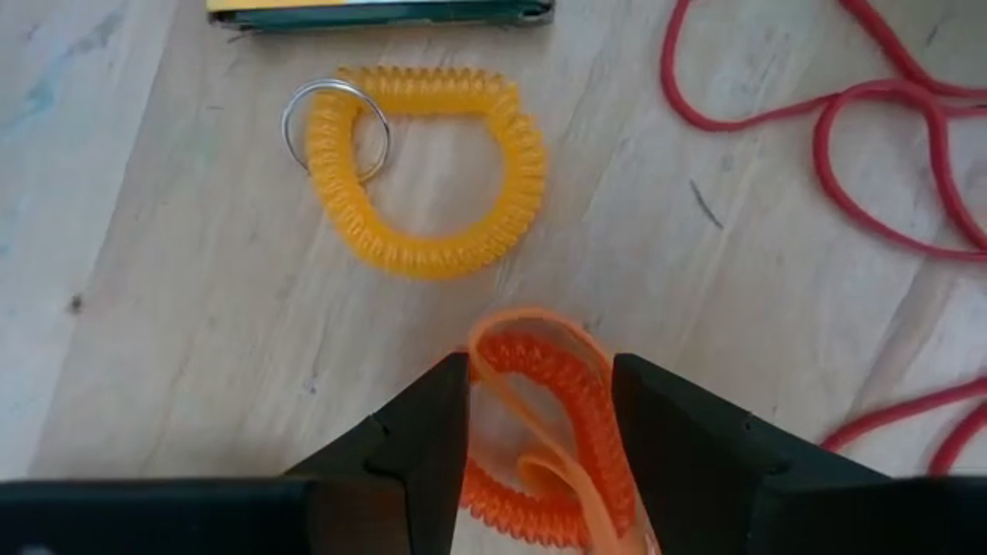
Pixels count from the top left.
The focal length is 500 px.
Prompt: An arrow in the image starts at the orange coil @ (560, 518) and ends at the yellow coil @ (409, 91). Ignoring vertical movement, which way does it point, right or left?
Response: left

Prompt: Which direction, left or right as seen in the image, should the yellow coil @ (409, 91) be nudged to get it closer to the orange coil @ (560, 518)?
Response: right

